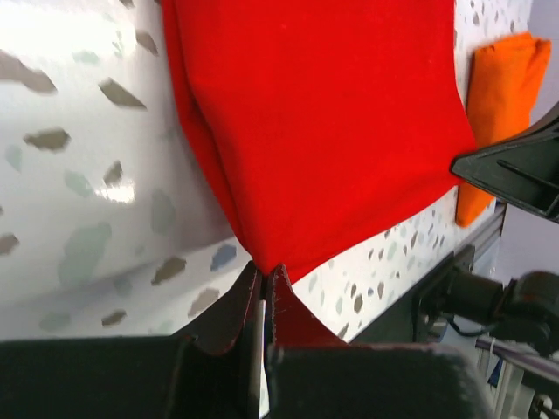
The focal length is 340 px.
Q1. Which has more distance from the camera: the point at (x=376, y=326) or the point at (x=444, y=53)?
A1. the point at (x=376, y=326)

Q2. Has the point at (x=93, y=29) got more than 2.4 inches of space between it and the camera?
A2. yep

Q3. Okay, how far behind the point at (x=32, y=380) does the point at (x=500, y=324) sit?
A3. 14.5 inches

